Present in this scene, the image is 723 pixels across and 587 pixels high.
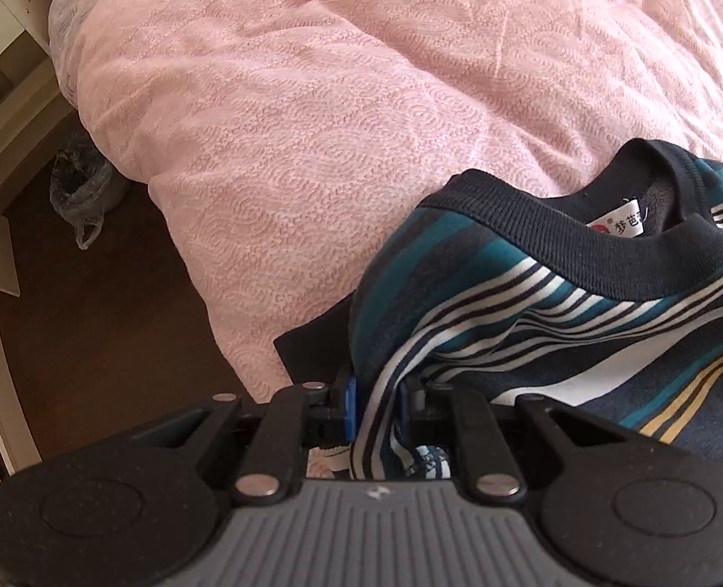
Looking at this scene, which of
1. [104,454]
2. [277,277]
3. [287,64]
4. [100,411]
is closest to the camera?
[104,454]

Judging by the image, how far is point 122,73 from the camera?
0.265 metres

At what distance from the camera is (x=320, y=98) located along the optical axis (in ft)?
0.745

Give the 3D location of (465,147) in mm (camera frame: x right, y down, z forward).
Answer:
(58, -81, 216)

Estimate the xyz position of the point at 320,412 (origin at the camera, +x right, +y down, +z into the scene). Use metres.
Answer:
(-0.011, 0.031, 0.104)

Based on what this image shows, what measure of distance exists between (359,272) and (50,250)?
3.812 ft

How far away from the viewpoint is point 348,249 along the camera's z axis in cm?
19.8

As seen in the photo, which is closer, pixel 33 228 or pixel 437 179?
pixel 437 179

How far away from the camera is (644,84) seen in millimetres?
227

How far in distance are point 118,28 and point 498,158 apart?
1.150ft

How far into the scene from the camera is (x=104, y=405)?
83.0 centimetres

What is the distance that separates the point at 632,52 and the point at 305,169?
0.896ft

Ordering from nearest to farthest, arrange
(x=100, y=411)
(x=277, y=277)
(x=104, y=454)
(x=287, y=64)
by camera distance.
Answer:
(x=104, y=454)
(x=277, y=277)
(x=287, y=64)
(x=100, y=411)

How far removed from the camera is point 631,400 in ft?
0.517

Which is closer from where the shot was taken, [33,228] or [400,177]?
[400,177]

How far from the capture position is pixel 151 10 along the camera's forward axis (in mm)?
272

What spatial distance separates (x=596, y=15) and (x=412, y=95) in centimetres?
20.0

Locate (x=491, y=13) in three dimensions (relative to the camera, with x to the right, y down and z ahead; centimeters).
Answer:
(9.4, -20.3, 23.9)

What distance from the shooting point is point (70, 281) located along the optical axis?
2.965ft

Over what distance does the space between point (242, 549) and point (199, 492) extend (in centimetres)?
1.4

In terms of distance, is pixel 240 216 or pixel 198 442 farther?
pixel 240 216

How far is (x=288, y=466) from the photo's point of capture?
68 mm
